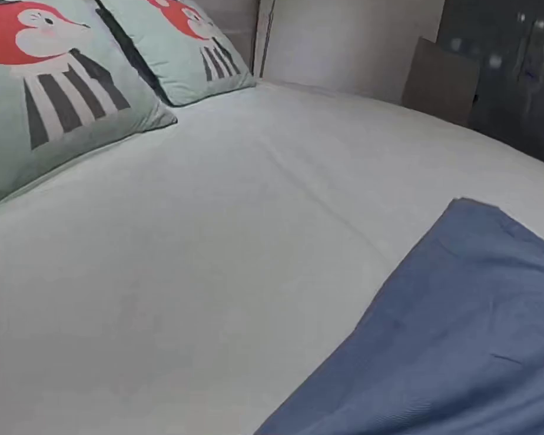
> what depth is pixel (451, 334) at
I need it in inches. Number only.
8.1
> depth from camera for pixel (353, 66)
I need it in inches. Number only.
96.4
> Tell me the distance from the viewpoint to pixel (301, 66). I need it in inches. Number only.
99.9
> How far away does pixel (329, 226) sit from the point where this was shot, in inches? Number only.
12.8
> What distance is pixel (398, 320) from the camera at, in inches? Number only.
8.4
